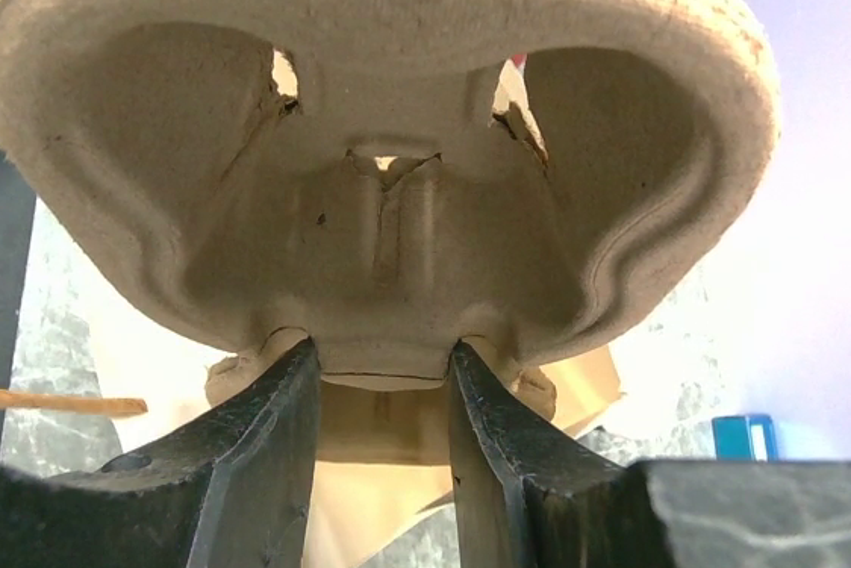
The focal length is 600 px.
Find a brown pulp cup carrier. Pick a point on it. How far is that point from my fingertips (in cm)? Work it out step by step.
Where the fingertips would meet: at (383, 355), depth ≈ 14.9 cm
Brown pulp cup carrier: at (382, 215), depth ≈ 14.2 cm
Ahead = object depth - fingertip depth = 14.2 - 14.9 = -0.7 cm
Right of the fingertips ≈ 0.0 cm
Down from the fingertips ≈ -3.4 cm
Total distance = √(ahead² + right² + down²) = √((-0.7)² + 0.0² + (-3.4)²) = 3.5 cm
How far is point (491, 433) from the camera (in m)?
0.087
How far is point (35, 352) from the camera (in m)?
0.400
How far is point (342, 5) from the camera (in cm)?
6.3
